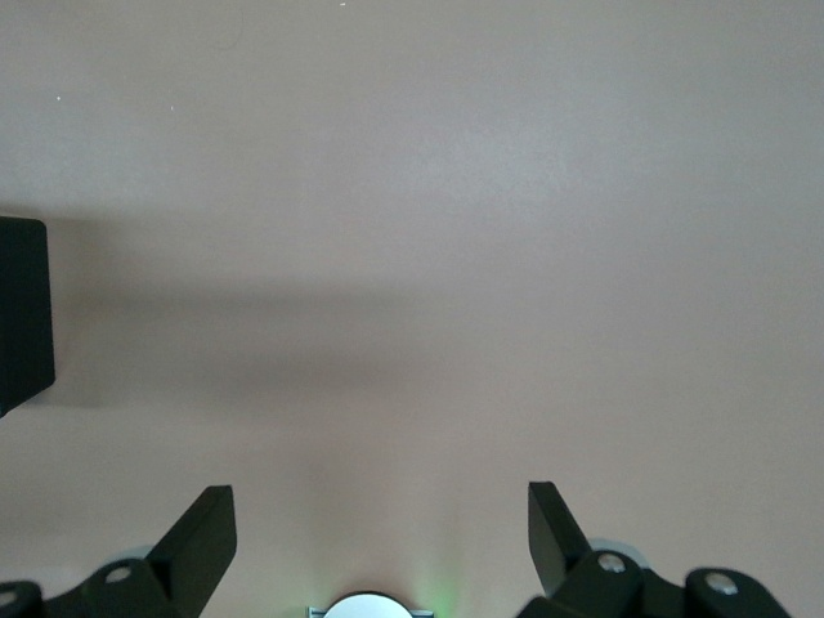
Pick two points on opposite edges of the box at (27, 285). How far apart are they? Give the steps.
True size ≈ 22.3 cm
Endpoints: (27, 219), (27, 399)
Size in the image = 399 − 219 = 180 px
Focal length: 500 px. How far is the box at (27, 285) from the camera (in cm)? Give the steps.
Distance = focal length × true size / size in the image = 500 × 22.3 / 180 = 61.9 cm
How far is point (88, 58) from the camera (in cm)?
60.1
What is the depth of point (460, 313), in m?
0.647
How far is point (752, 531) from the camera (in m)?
0.692
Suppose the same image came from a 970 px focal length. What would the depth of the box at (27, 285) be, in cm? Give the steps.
Distance = focal length × true size / size in the image = 970 × 22.3 / 180 = 120.2 cm
